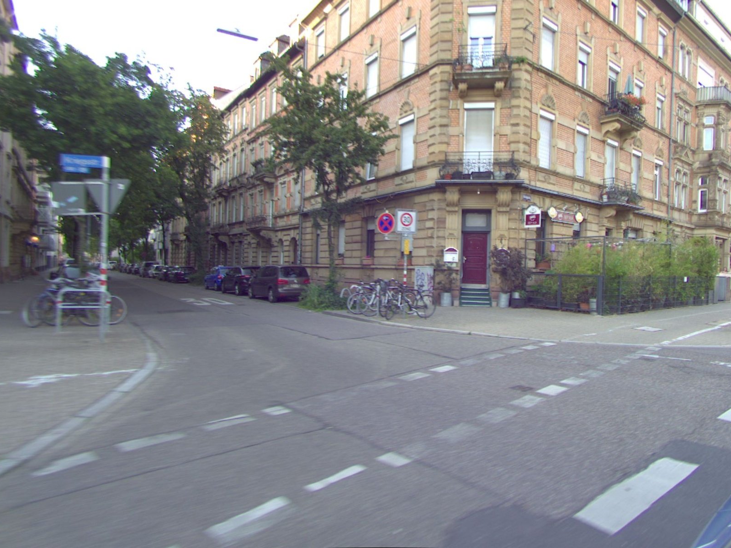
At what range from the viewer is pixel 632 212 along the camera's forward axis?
824 inches

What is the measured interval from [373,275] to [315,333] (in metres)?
10.7

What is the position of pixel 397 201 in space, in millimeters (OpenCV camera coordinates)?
(1361, -2997, 19329)

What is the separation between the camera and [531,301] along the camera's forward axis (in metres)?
16.9

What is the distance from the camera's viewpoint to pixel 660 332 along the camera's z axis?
10853mm

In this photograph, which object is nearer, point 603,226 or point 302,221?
point 603,226

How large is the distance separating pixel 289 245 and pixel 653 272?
2024 centimetres

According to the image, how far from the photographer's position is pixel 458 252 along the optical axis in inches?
667

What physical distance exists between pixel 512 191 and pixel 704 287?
1059 centimetres

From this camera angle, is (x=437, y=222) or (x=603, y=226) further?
(x=603, y=226)

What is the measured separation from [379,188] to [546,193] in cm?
715

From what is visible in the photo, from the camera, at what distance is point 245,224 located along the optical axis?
121ft

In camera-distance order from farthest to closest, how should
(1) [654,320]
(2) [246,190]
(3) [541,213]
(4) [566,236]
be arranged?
1. (2) [246,190]
2. (4) [566,236]
3. (3) [541,213]
4. (1) [654,320]

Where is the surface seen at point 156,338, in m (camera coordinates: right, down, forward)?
(-4.36, 1.30, 9.67)

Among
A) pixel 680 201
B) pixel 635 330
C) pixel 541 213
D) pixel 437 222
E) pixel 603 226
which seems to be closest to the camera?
pixel 635 330

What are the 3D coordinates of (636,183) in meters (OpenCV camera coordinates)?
(13.88, -4.44, 22.63)

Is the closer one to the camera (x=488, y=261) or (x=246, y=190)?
(x=488, y=261)

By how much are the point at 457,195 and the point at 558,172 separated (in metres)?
4.82

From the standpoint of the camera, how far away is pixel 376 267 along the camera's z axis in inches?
812

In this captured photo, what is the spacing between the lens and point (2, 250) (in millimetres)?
28243

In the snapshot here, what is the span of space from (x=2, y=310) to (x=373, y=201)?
45.2 feet

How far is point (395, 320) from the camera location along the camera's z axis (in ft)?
41.9

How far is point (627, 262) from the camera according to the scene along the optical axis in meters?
15.1
